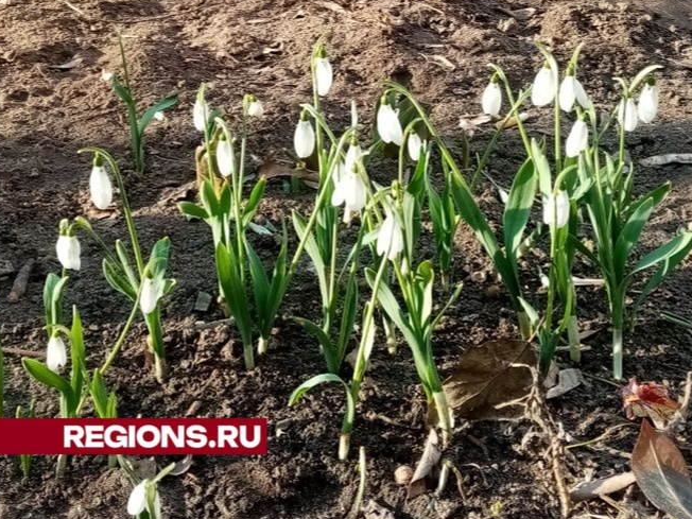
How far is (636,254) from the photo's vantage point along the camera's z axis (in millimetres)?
3164

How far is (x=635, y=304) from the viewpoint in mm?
2745

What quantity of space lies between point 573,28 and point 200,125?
7.45ft

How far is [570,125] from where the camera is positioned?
3.89 m

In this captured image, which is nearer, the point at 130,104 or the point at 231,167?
the point at 231,167

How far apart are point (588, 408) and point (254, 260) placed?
87 cm

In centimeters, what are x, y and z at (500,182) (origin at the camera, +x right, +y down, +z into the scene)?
(50, -25, 350)

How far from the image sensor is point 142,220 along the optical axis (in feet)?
10.5

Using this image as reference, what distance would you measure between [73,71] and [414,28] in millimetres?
1354

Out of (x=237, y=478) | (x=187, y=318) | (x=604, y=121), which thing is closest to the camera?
(x=237, y=478)

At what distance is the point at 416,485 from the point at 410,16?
8.23 ft

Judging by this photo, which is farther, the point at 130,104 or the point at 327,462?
the point at 130,104

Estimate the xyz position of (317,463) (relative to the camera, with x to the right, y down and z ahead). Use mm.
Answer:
(-63, 459, 2396)

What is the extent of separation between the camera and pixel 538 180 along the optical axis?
2621 millimetres

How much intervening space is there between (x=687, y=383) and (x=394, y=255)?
0.76 meters

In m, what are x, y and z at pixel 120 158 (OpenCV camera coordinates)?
(-0.74, -0.33, 3.50)

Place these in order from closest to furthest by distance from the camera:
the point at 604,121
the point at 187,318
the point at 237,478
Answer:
1. the point at 237,478
2. the point at 187,318
3. the point at 604,121

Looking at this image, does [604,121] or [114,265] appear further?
[604,121]

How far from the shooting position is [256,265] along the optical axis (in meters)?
2.52

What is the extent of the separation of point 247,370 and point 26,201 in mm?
1071

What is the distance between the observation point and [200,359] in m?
2.66

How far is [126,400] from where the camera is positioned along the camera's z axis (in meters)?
2.53

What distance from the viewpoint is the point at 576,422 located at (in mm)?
2534
